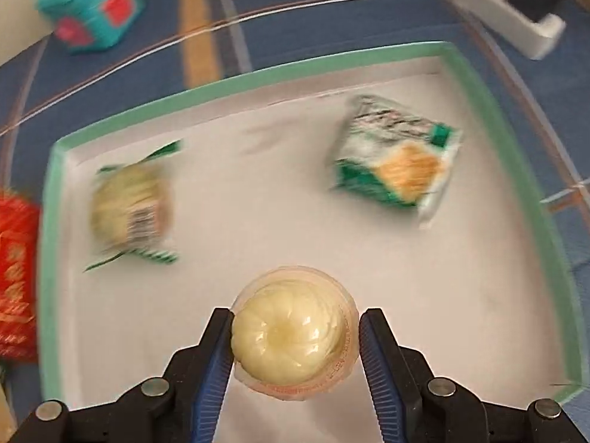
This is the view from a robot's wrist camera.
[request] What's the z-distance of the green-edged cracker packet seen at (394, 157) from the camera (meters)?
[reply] Maybe 0.187 meters.
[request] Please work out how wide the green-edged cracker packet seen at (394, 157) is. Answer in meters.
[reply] It's about 0.063 meters across.
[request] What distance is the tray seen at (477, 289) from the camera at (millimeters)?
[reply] The depth is 182 millimeters.
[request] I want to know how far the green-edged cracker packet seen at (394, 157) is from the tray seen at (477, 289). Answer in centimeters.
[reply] Looks like 8.6 centimeters.
